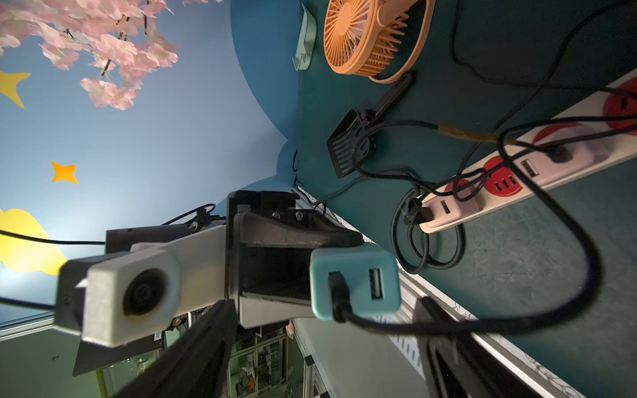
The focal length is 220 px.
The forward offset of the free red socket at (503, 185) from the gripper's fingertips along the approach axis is 5 inches.
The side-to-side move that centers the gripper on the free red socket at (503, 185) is 7 inches to the right.
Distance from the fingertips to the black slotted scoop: 15 inches.
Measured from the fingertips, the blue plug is 1 inch away.
